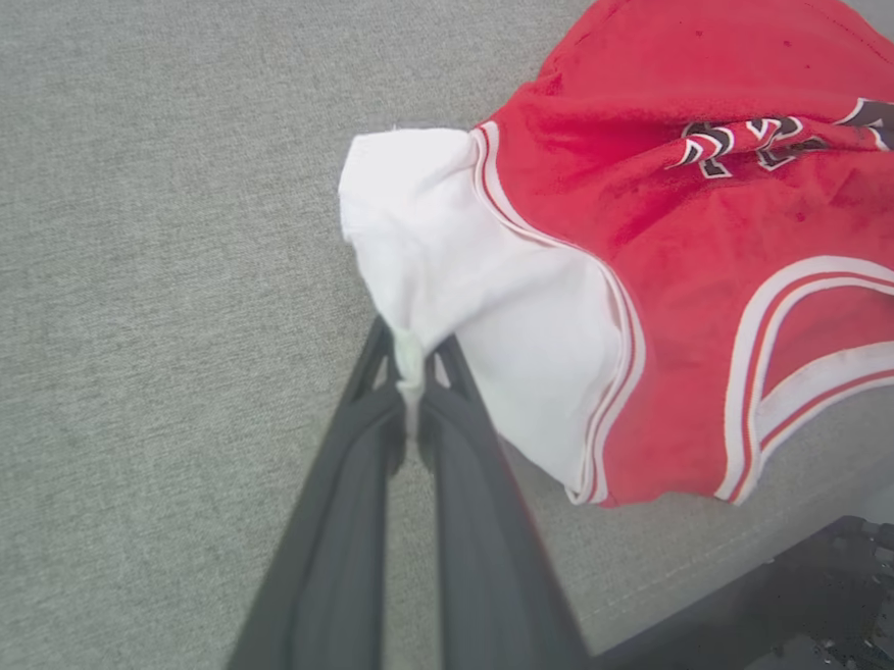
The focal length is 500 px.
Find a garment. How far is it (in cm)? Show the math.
Location: (794, 207)
Edges: (582, 16), (837, 401)
Span in the image = √((837 − 582)² + (401 − 16)²) = 462 px
Physical span ≈ 22.8 cm
Distance from the camera = focal length × physical span ÷ span in the image = 500 × 22.8 ÷ 462 = 24.7 cm
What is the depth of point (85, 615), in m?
0.151
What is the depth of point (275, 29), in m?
0.246
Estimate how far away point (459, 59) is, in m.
0.253
